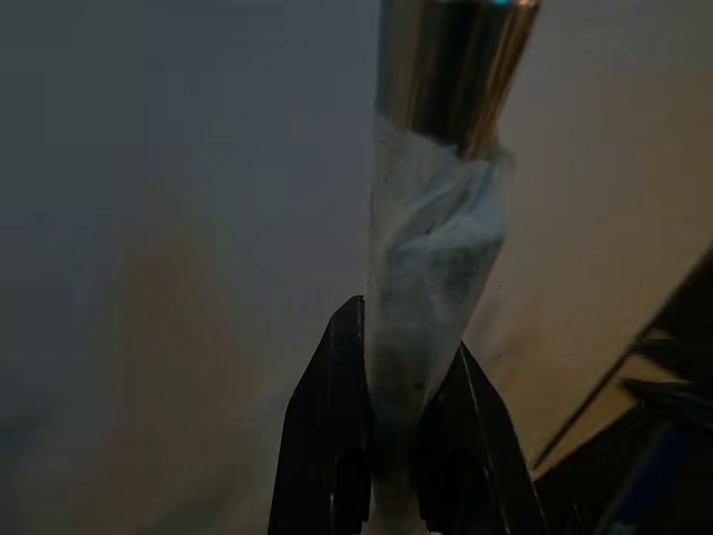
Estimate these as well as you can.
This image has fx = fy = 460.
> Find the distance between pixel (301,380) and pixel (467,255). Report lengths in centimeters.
3.3 centimeters
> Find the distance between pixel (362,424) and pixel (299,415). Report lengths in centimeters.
1.0 centimeters
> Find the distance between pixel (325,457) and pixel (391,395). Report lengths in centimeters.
1.3 centimeters
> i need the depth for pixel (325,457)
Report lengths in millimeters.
61 millimeters
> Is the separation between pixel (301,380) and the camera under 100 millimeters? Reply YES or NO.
YES
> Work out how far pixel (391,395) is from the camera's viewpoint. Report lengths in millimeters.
67 millimeters
